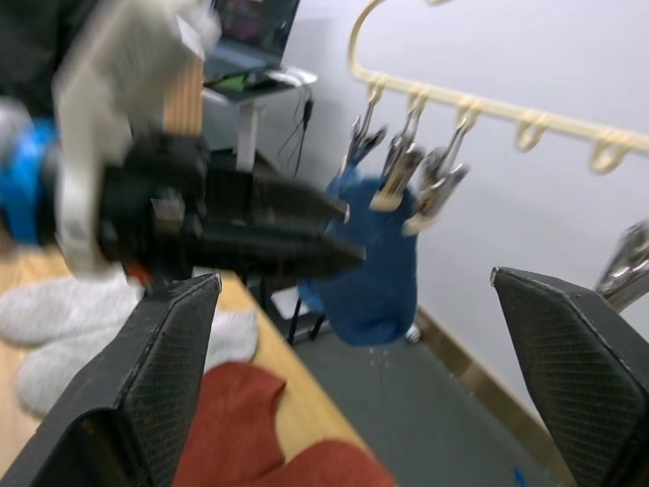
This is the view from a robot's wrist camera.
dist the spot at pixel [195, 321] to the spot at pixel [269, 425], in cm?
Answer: 24.2cm.
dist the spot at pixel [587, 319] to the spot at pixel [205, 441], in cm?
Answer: 27.7cm.
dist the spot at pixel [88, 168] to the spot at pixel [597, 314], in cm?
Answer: 14.9cm.
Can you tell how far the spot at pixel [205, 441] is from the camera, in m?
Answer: 0.278m.
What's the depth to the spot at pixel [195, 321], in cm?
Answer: 9.0cm.
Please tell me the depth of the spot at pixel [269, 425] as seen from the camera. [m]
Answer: 0.299m.
